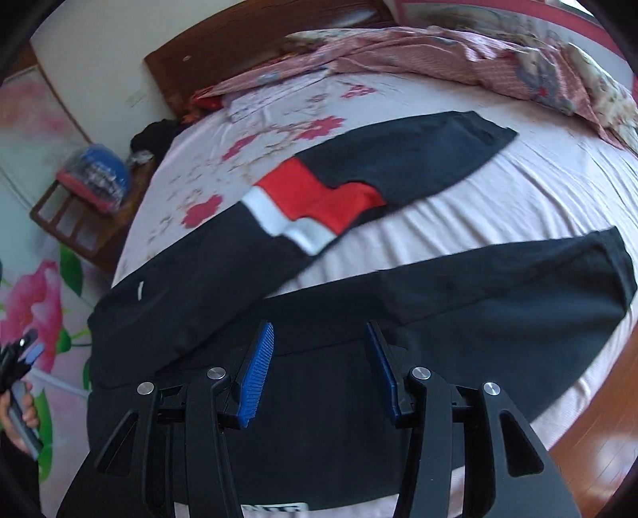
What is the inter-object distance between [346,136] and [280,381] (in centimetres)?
32.9

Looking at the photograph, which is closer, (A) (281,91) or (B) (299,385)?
(B) (299,385)

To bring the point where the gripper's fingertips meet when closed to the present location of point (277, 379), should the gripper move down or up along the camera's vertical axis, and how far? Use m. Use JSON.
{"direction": "down", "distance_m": 0.065}

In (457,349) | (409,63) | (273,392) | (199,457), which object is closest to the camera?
(199,457)

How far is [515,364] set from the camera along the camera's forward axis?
5.54 inches

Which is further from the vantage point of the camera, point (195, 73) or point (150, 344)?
point (195, 73)

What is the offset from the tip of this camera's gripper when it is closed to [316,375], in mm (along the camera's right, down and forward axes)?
(-4, 55, 65)

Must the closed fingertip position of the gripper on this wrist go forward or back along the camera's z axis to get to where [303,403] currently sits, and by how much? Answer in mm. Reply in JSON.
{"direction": "forward", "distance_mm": 55}

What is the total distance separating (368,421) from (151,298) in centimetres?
33.0

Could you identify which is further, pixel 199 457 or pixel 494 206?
pixel 494 206

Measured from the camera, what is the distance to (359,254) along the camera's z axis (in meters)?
0.257

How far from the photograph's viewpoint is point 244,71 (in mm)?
1220

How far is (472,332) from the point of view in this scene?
17.3 cm

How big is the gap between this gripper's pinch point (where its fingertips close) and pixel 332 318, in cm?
9.2

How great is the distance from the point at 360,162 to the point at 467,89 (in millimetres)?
431

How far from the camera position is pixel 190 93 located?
1.190 m

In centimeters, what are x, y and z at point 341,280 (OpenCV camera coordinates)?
(2.2, 1.3, 24.0)

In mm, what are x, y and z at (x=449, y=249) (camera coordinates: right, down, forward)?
(131, -18, 224)

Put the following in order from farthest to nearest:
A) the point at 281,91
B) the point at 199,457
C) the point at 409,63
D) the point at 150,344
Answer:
the point at 281,91, the point at 409,63, the point at 150,344, the point at 199,457

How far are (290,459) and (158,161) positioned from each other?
155.1 cm

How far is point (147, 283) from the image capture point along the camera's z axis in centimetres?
32.4

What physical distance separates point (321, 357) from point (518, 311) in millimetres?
183

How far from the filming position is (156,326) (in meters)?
0.240

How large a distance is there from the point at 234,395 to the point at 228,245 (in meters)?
0.235

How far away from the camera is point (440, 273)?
21.0cm

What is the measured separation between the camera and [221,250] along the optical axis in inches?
10.96

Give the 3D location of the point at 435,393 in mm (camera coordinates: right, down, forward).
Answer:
(36, 40, 64)
